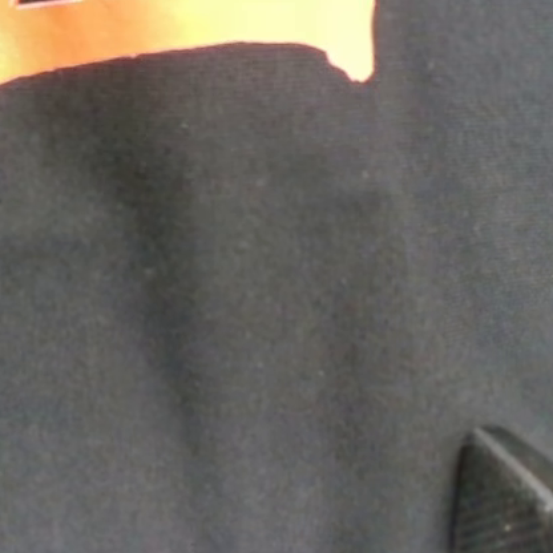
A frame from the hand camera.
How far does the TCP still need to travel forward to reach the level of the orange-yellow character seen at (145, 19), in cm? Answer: 3 cm from the fingertips.
